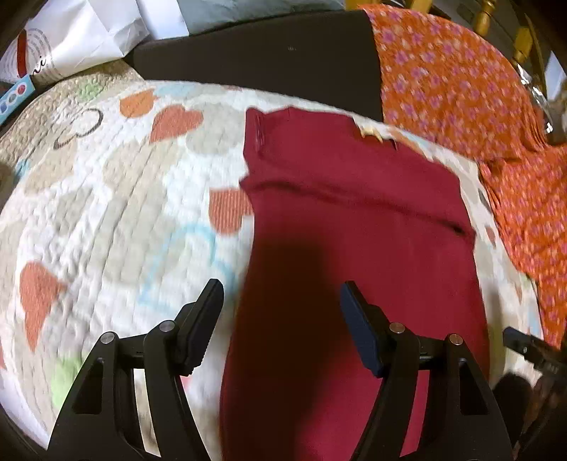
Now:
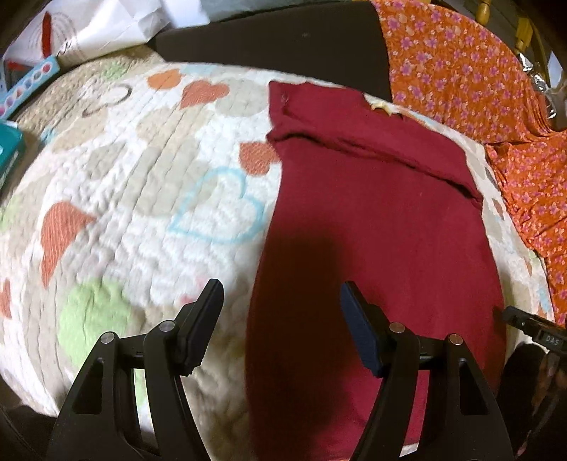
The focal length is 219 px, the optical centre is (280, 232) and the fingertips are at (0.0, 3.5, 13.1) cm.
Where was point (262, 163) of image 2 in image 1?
[234, 218]
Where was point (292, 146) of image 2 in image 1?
[268, 198]
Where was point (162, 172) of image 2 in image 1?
[129, 229]
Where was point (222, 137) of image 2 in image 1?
[191, 183]
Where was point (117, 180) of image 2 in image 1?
[84, 237]
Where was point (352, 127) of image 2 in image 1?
[338, 166]
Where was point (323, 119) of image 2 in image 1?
[305, 158]
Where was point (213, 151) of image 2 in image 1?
[181, 202]
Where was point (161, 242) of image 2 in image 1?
[132, 316]
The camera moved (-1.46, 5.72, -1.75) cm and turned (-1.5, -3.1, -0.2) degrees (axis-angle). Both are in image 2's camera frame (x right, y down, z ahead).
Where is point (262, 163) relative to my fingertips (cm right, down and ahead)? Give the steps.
Match in image 1: (234, 218)
Lens distortion: small
With the camera's turn undone = (234, 218) rotated by (1.5, 3.1, 0.2) degrees = (246, 212)
Disparity in y = 212 - 163 = 49 px
Pixels from centre = 212 - 232 = -20 px
Depth = (focal length × move down - pixels from centre × move ahead) / disparity = (219 × 5.72 - (-20) × (-1.75)) / 49 = (1252.68 - 35) / 49 = 1217.68 / 49 = 24.9 cm
Right of the camera ≈ -2.1 cm
Down from the camera ≈ -8.1 cm
Offset = (right, down, depth) - fingertips = (-2.1, -8.1, 24.9) - (0.0, 3.5, 13.1) = (-2.1, -11.6, 11.8) cm
Is that point where the fingertips would close? no
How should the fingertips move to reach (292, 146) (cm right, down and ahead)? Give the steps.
Match in image 1: (268, 198)
Lens distortion: too large to triangulate
Depth by eye ≈ 23.6 cm
Right of the camera ≈ 1.4 cm
Down from the camera ≈ -9.8 cm
Offset = (right, down, depth) - fingertips = (1.4, -9.8, 23.6) - (0.0, 3.5, 13.1) = (1.4, -13.3, 10.5) cm
Is that point where the fingertips would close? no
